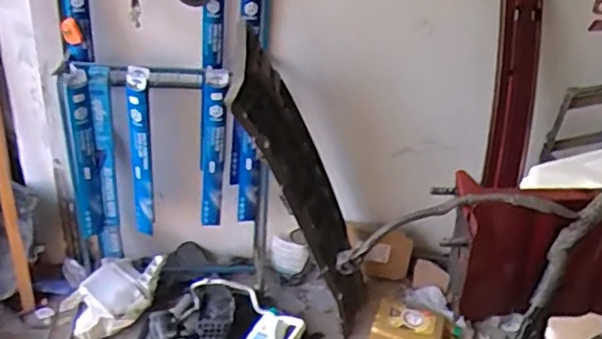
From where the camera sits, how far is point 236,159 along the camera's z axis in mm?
1861

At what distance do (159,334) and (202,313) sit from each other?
16.6 cm

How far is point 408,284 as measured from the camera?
7.451 feet

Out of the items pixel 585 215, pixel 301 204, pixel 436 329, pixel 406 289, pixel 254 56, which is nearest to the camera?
pixel 585 215

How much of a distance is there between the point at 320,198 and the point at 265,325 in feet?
1.456

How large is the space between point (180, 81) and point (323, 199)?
0.530 metres

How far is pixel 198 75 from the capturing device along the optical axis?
1.720m

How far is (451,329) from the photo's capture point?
194.6cm

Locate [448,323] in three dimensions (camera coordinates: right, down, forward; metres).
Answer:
(0.484, 0.503, 1.974)

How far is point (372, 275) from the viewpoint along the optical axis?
2.313 meters

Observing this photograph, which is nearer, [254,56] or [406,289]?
[254,56]

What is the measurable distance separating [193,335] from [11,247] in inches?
25.03

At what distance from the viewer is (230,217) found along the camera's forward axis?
77.69 inches

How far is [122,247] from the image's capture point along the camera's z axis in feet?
6.453

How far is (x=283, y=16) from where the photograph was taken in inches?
75.03

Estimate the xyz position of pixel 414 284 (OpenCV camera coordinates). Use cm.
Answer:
(42.5, 43.0, 225.0)

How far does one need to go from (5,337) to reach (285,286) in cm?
92.1

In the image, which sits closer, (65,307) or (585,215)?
(585,215)

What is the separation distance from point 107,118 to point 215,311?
0.689 meters

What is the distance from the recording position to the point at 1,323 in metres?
1.897

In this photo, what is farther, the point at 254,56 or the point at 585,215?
the point at 254,56

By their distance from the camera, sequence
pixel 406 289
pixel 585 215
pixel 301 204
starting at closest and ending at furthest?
pixel 585 215 → pixel 301 204 → pixel 406 289

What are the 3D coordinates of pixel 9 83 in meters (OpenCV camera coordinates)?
(-0.809, -0.239, 1.696)
